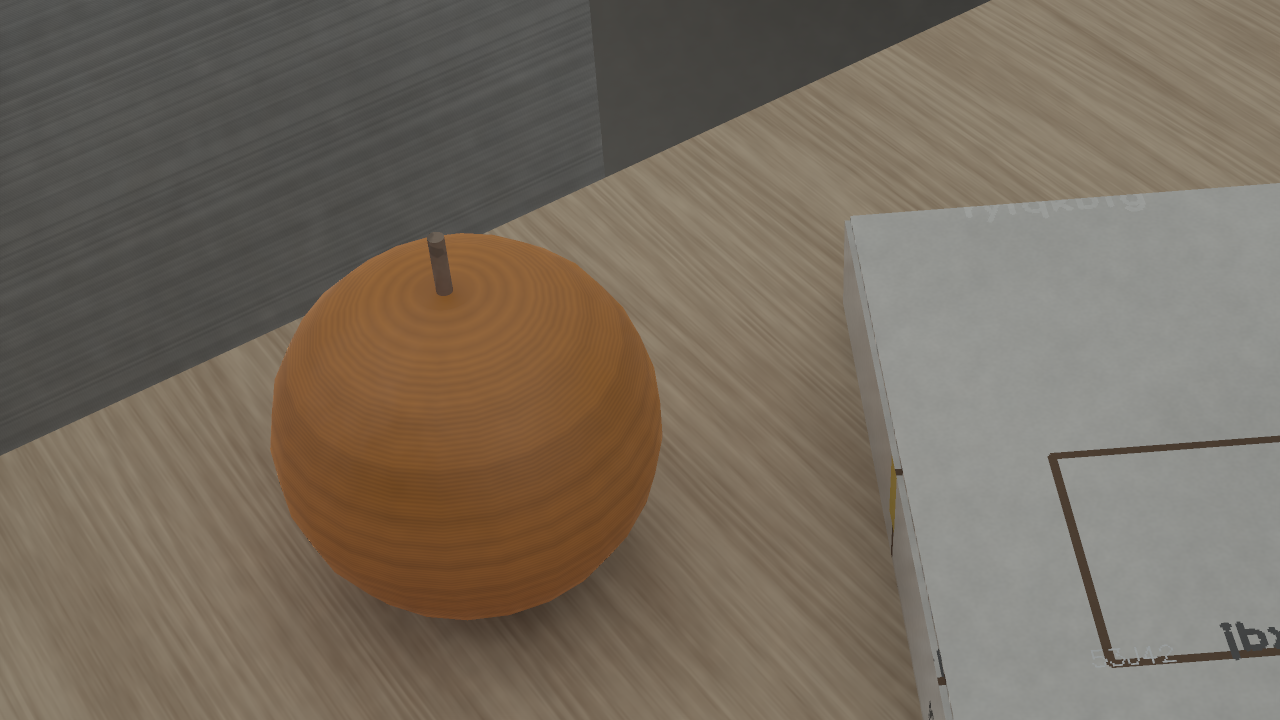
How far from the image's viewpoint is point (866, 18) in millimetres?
1904

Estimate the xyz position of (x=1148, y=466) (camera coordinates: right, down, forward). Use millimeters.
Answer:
(78, 16, 292)

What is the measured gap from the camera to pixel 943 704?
26.3 centimetres

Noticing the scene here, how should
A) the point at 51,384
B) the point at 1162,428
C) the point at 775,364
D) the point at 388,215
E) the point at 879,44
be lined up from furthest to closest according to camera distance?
the point at 879,44, the point at 388,215, the point at 51,384, the point at 775,364, the point at 1162,428

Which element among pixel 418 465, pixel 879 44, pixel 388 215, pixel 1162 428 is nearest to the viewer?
pixel 418 465

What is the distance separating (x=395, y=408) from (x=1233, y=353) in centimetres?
13.8

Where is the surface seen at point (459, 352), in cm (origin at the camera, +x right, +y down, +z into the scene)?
(-2.6, -0.1, 27.1)

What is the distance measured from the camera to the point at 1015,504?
0.945 ft

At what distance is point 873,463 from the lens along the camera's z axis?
325 mm

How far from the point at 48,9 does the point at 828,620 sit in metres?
0.41

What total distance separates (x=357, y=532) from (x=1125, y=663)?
11.1cm

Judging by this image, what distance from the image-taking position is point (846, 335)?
34.9 centimetres

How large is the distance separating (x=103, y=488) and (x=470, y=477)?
9.4 centimetres

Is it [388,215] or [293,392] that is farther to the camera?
[388,215]

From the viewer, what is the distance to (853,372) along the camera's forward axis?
341mm

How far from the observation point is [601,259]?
1.209 feet

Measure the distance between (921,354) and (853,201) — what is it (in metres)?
0.07

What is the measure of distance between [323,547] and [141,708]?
0.138ft

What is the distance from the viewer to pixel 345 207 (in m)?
0.73

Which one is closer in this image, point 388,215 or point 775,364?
point 775,364

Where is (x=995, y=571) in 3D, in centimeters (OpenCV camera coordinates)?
(5.2, 3.1, 27.9)

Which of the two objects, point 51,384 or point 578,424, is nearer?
point 578,424

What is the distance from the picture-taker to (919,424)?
0.30 m
